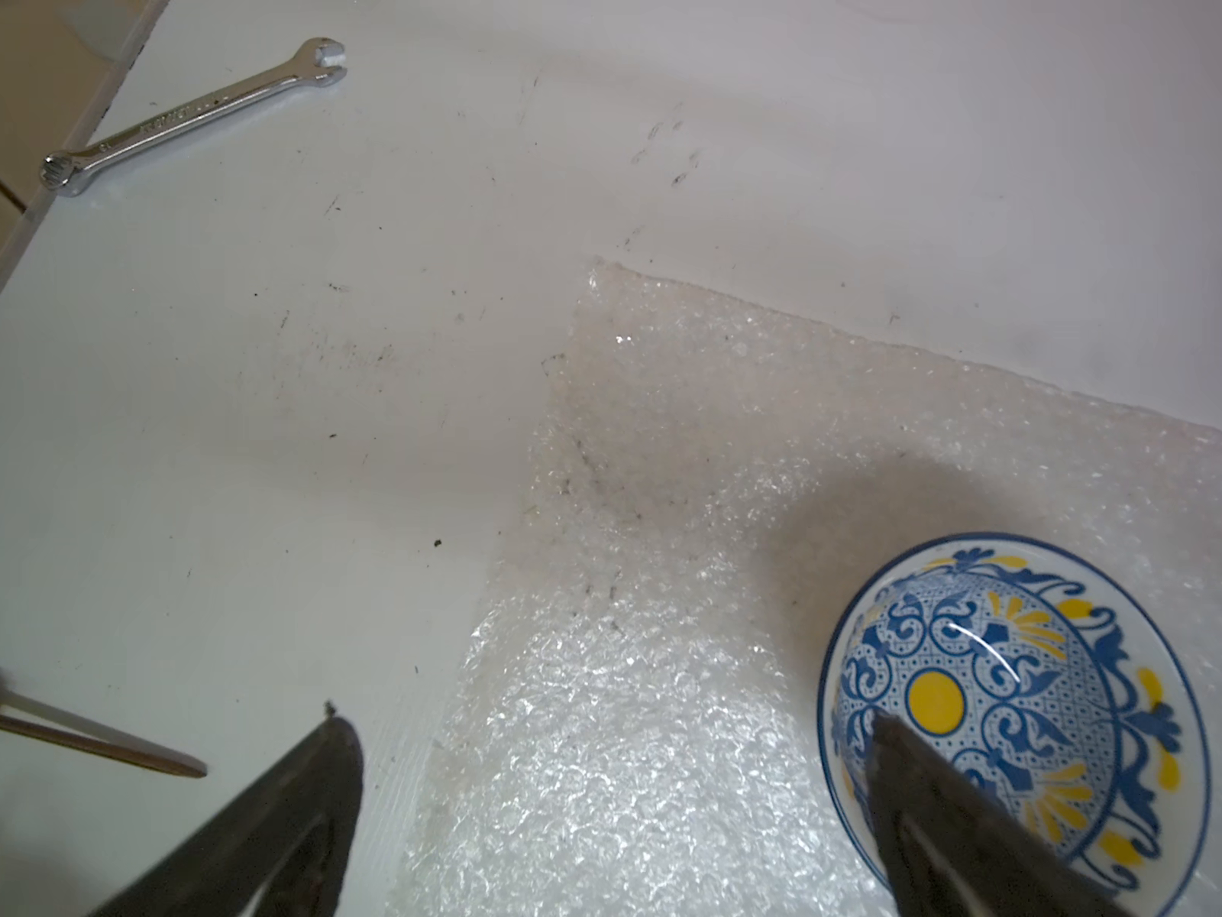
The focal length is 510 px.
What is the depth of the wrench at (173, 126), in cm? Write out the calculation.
Real size ≈ 17.3 cm
Edge pixels: (43, 184), (344, 51)
Size in pixels = √((344 − 43)² + (184 − 51)²) = 329 px
Depth = focal length × real size / size in pixels = 510 × 17.3 / 329 = 26.8 cm
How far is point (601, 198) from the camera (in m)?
0.264
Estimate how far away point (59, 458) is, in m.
0.246
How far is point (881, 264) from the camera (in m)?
0.252
